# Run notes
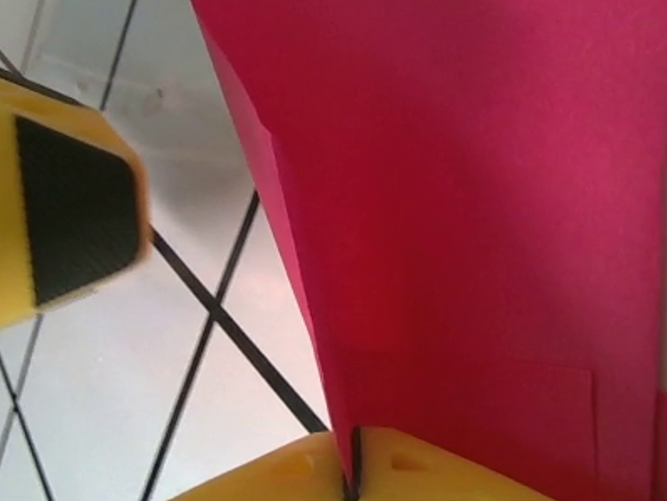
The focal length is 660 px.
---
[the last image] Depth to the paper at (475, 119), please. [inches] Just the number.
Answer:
3.9
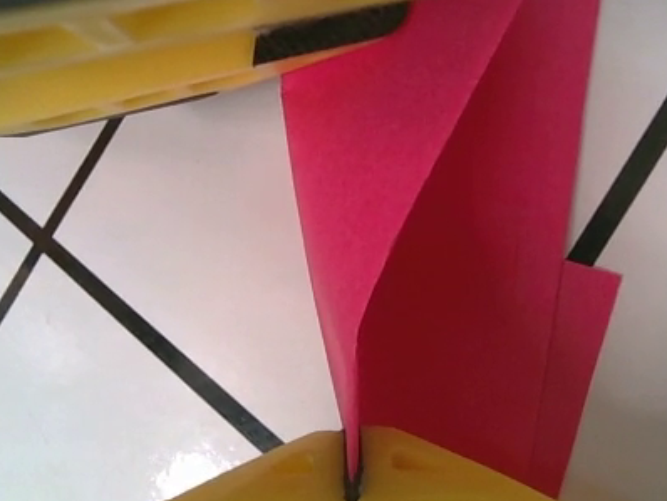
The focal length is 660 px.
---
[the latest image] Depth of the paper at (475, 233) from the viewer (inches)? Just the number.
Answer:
4.1
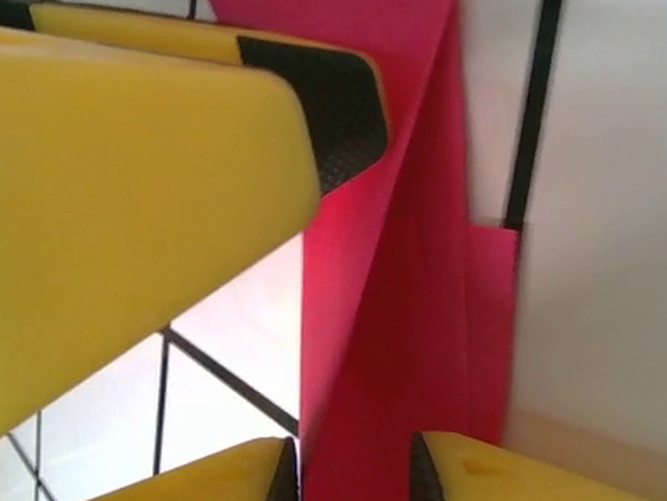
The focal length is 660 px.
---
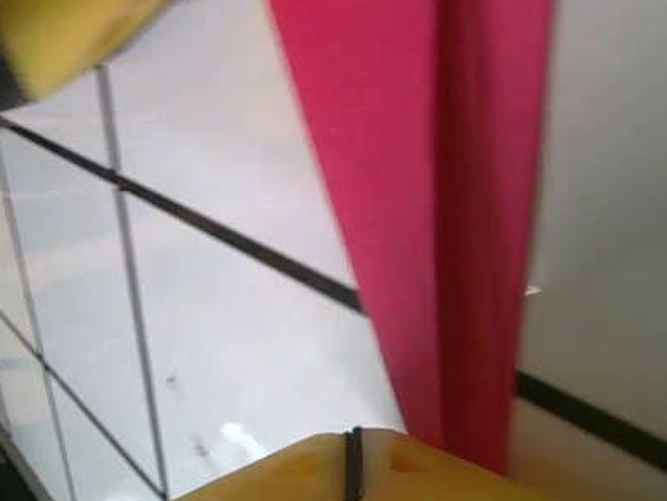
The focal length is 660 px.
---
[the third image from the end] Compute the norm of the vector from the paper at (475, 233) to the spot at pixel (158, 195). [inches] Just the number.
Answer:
2.7
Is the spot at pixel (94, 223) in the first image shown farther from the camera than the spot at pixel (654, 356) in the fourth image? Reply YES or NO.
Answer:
YES
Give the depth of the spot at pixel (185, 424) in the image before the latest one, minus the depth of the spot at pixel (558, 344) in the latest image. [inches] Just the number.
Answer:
3.9
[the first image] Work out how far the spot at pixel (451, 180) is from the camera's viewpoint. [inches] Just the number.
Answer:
4.0
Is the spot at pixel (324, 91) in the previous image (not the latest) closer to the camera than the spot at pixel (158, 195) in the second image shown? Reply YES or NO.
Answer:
YES
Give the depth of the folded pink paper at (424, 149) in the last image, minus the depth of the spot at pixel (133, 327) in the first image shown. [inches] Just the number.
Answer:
-4.1
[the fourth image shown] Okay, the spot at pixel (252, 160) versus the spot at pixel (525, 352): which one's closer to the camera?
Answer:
spot at pixel (525, 352)
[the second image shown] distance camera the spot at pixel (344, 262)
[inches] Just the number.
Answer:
4.0
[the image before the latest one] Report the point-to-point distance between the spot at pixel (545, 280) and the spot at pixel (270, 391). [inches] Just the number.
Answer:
2.8
